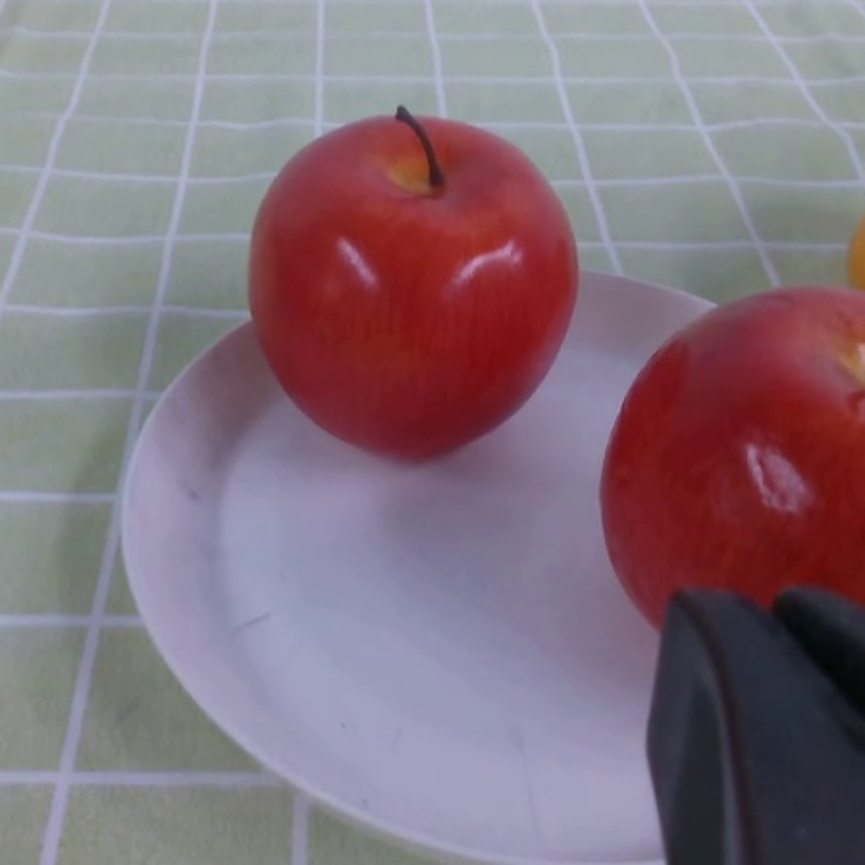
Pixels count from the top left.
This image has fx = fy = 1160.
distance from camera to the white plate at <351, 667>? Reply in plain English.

By my estimate, the white plate at <351, 667> is 25.6 centimeters from the camera.

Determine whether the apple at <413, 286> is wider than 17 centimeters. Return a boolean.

false

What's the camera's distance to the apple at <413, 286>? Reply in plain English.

The distance between the lens and the apple at <413, 286> is 25.4 centimeters.

